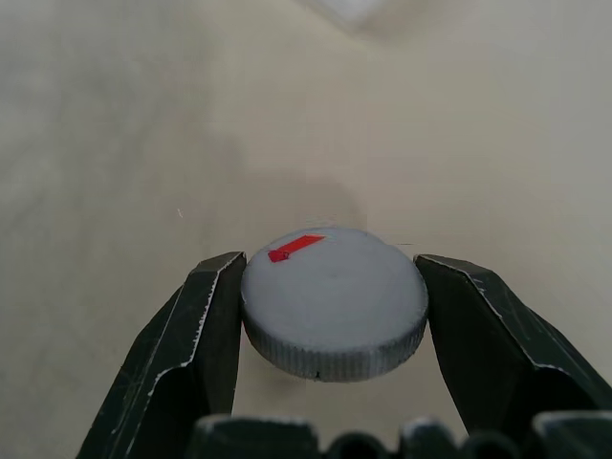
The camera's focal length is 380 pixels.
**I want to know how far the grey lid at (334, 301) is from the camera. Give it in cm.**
8.4 cm.

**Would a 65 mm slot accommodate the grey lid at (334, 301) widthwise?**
Yes.

